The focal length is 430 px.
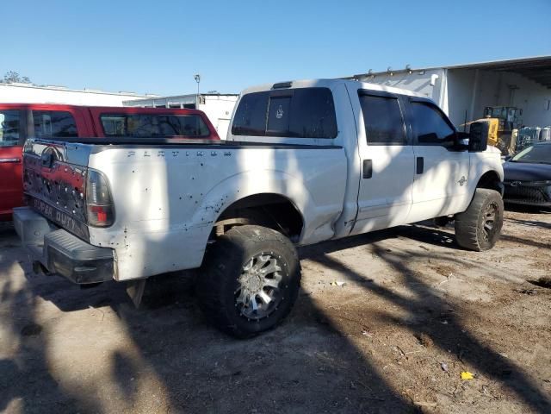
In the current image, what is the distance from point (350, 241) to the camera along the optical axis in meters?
6.27

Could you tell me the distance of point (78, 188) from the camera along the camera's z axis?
8.87ft

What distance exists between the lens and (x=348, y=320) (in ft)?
12.1

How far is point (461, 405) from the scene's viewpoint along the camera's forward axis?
2592 millimetres

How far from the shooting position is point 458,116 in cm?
2038

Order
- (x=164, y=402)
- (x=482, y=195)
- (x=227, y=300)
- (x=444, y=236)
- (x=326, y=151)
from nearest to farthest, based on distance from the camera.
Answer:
(x=164, y=402) < (x=227, y=300) < (x=326, y=151) < (x=482, y=195) < (x=444, y=236)

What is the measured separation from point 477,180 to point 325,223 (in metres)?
2.75

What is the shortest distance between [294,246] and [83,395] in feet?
6.25

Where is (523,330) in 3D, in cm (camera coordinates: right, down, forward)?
(205, 102, 358)

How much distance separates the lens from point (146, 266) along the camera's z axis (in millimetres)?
2762

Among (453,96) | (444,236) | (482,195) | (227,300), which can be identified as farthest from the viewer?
(453,96)

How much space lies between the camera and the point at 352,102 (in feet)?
13.2

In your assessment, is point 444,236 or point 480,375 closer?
point 480,375

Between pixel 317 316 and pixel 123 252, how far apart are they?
71.8 inches

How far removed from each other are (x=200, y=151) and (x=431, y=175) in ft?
9.60

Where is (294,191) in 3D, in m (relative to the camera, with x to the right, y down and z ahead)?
(0.15, -0.13, 3.43)

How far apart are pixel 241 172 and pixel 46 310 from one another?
2.23 m

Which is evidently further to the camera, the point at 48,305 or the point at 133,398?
the point at 48,305

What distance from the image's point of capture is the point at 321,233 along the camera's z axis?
3.87 meters

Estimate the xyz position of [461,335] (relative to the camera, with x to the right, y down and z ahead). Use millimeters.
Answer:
(1478, 1025, 3449)

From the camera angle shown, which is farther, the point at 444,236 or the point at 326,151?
the point at 444,236

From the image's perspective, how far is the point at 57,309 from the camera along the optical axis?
3.85 metres

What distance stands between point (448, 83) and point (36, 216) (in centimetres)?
1841
